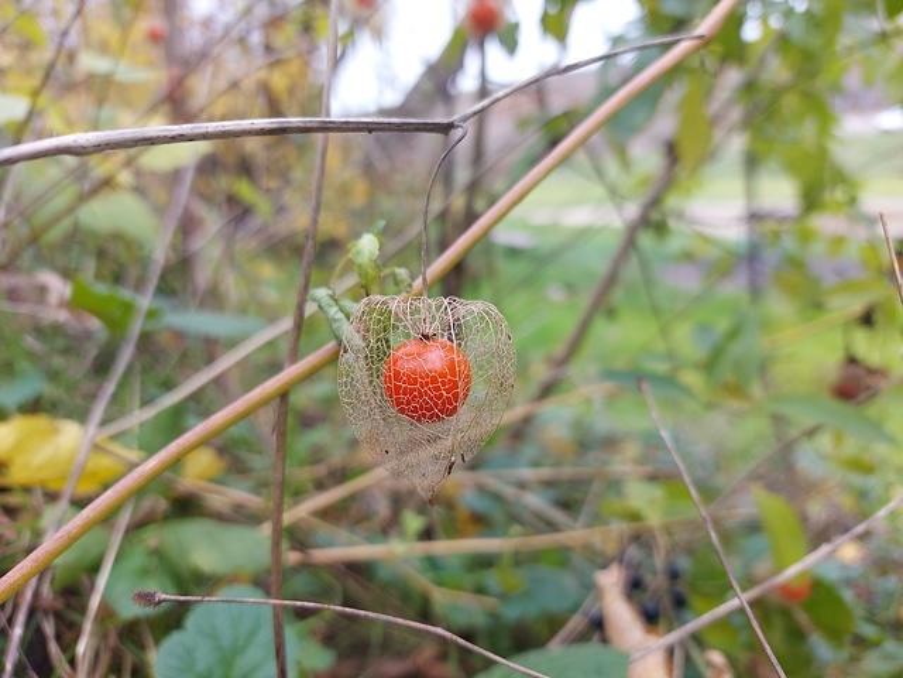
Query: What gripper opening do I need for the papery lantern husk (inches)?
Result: Around 1.7 inches.
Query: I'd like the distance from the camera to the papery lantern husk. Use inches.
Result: Around 11.8 inches.
